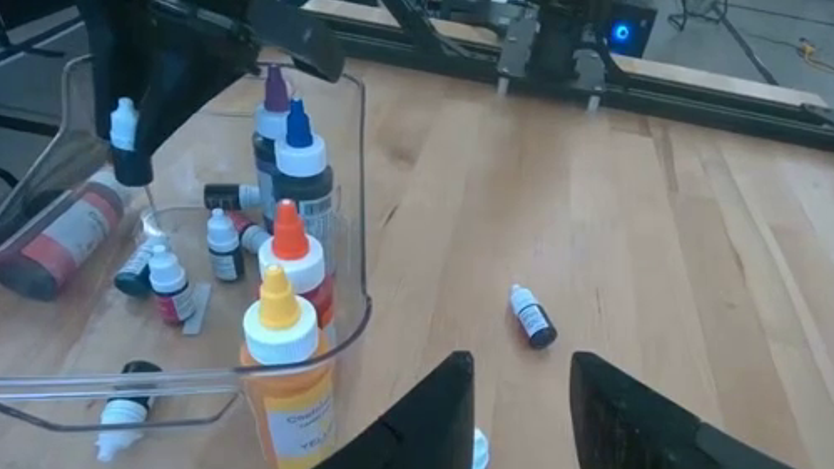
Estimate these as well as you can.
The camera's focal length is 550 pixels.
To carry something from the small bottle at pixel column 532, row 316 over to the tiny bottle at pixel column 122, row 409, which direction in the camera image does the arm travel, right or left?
Left.

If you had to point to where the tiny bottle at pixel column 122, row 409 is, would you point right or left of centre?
Left.

